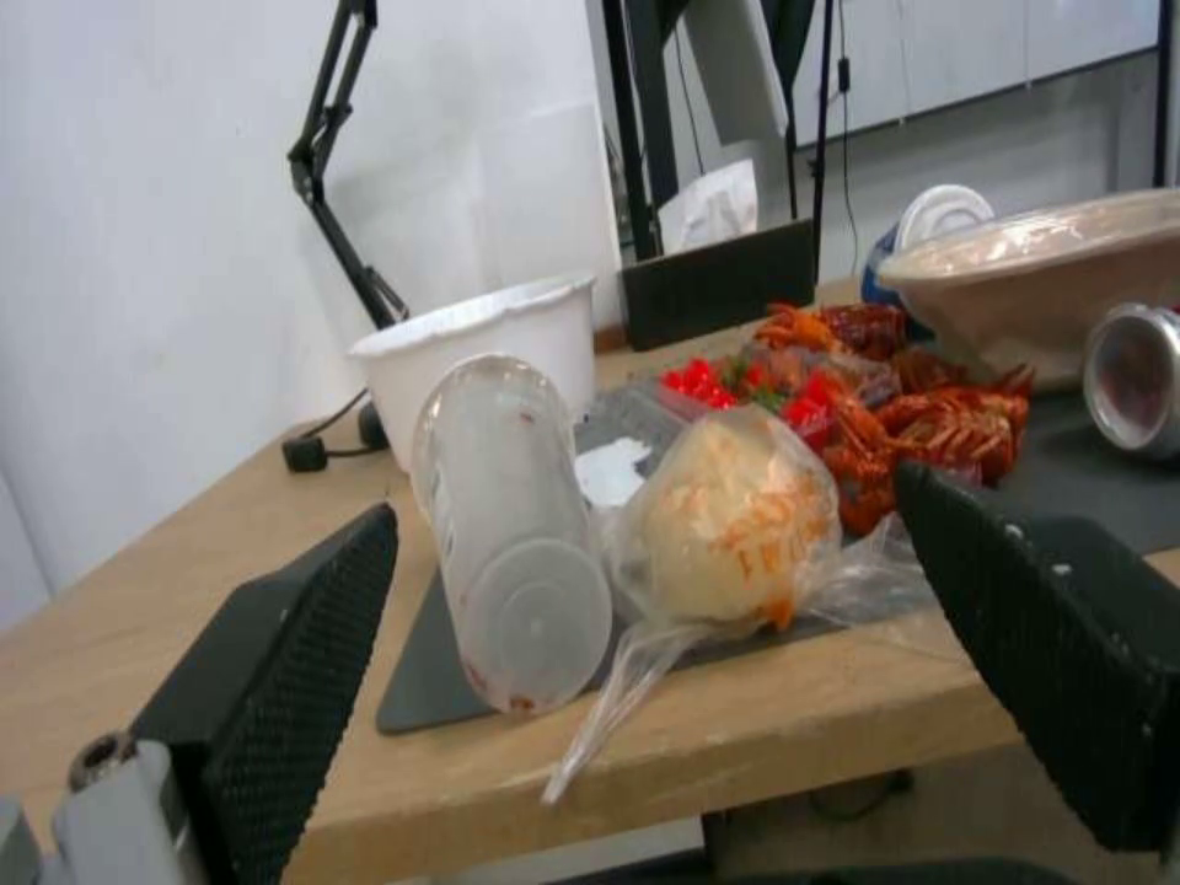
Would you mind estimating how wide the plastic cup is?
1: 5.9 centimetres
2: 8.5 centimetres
1
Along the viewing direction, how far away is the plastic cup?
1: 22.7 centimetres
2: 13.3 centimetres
1
